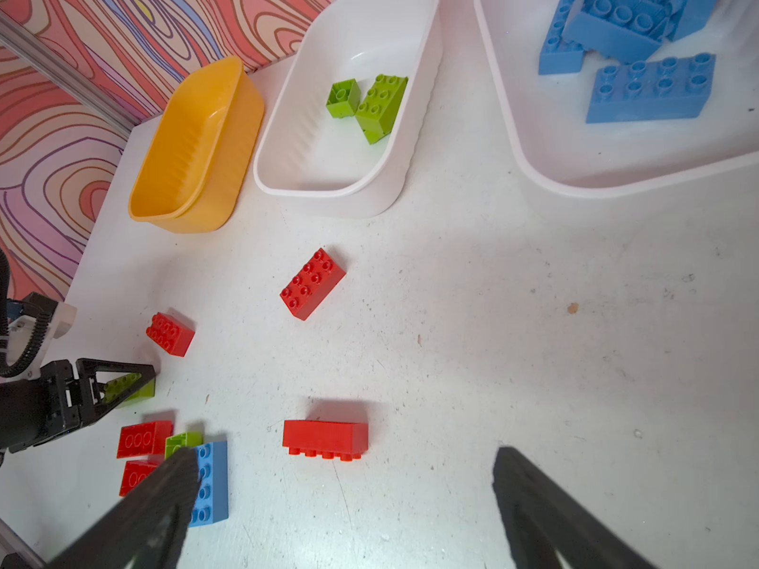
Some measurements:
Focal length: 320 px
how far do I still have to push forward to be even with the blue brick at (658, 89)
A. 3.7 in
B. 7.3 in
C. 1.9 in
B

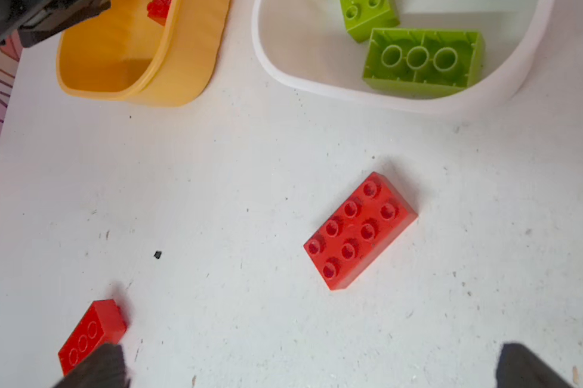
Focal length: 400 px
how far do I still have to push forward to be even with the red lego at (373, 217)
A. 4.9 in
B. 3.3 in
A

